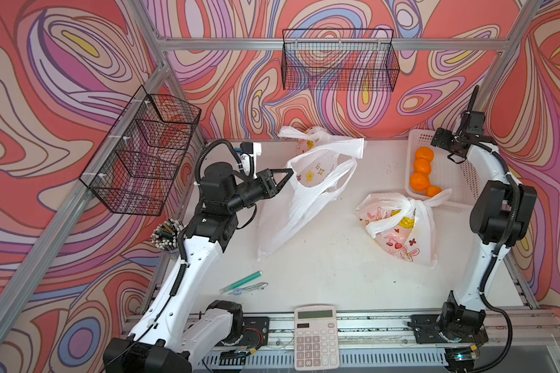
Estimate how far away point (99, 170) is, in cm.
63.6
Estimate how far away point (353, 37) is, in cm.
92.7
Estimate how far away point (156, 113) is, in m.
0.88
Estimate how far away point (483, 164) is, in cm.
65.1
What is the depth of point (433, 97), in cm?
110.7
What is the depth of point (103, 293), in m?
0.69
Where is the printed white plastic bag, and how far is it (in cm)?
(404, 226), 83.2 cm
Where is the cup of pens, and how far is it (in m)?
(165, 233), 0.771 m
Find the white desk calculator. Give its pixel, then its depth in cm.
(316, 332), 73.0 cm
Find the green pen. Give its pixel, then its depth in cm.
(224, 289), 81.2 cm
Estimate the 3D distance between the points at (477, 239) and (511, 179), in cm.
15.0
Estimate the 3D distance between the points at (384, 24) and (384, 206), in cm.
60.2
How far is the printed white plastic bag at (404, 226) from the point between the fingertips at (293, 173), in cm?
39.8
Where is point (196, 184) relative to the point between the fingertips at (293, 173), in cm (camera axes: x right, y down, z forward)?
-17.7, 1.7, -16.8
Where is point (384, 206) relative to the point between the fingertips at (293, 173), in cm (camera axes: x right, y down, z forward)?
27.1, 10.6, 13.9
